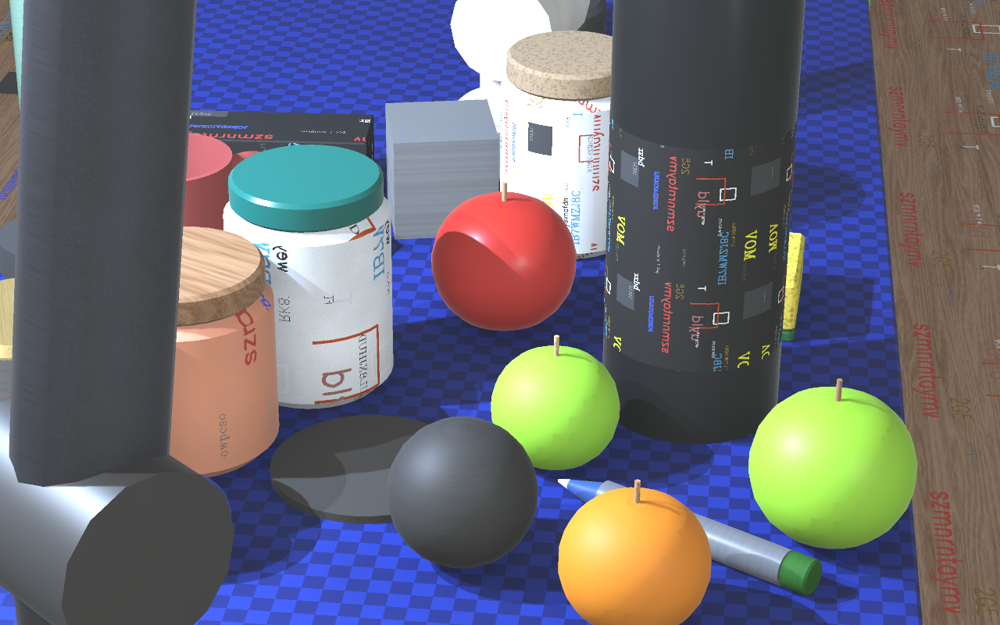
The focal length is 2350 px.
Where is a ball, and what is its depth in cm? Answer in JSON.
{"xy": [462, 492], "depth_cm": 100.4}
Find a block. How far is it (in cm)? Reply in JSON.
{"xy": [437, 161], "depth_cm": 132.5}
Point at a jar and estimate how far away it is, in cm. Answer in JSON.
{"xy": [560, 129], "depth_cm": 128.1}
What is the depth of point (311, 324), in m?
1.141
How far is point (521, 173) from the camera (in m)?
1.304
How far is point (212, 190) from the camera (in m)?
1.239
